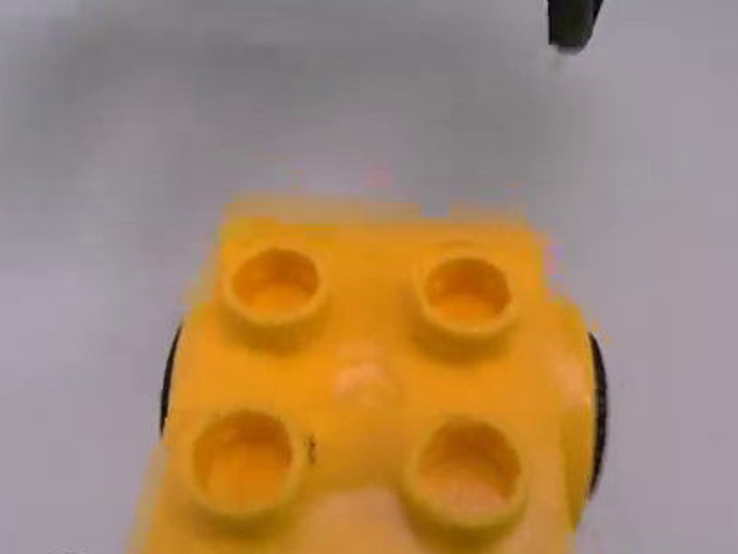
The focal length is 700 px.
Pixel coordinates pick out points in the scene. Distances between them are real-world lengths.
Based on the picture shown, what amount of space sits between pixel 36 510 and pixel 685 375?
0.12 m

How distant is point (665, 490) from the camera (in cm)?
11.1

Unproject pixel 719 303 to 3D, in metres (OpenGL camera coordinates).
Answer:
(0.071, -0.005, -0.136)

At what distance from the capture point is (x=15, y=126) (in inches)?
6.91

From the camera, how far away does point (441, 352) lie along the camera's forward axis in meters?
0.07

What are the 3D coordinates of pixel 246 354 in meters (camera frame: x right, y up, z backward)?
(-0.012, -0.008, -0.070)

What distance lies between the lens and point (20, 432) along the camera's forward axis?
12.3cm

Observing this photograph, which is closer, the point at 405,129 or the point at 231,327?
the point at 231,327

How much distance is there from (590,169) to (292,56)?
0.08 meters

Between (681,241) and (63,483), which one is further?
(681,241)

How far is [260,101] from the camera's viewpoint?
0.594 feet

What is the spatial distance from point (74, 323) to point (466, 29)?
132 mm

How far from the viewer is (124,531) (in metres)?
0.11

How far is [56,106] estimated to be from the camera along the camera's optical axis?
180mm

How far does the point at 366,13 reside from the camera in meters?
0.21

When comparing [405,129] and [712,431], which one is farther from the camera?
[405,129]

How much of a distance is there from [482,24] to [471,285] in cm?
15.0
